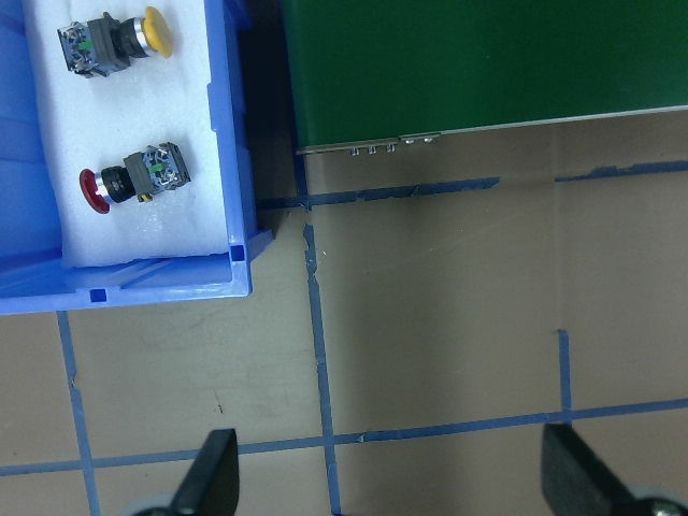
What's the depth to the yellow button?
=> 391 mm
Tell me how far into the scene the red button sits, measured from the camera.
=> 401 mm
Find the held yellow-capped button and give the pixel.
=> I can't spot any held yellow-capped button.
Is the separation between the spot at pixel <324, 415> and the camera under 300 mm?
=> No
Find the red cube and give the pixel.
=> I can't spot any red cube.
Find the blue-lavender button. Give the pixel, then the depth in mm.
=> I'd need a view that shows the blue-lavender button, and this one doesn't.
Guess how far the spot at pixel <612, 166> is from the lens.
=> 468 mm
